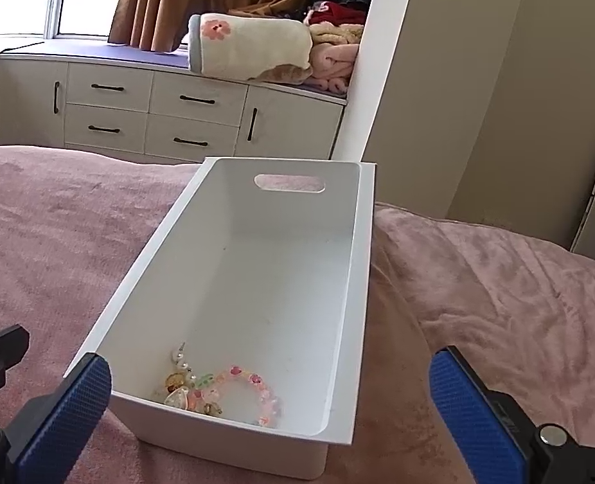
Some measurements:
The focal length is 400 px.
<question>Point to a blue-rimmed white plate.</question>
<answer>No blue-rimmed white plate in view</answer>
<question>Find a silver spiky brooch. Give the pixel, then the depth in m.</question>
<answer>Not in frame</answer>
<question>which of pixel (302,430) and pixel (175,77) does the camera see from farther away</question>
<answer>pixel (175,77)</answer>
<question>Checking: how far is the long white bin at pixel (356,261) from my camera right now (m)? Roughly is fine.</question>
<answer>0.3</answer>
<question>Find a pink bedspread and give the pixel.</question>
<answer>(529,326)</answer>
